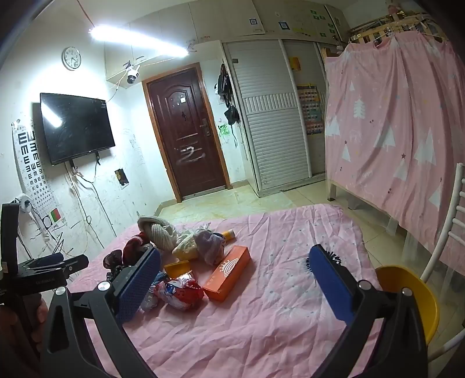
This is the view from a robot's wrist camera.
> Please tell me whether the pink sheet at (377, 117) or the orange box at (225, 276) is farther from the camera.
The pink sheet.
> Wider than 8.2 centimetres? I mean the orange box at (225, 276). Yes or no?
No.
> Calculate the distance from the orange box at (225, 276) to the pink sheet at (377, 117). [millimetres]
1431 millimetres.
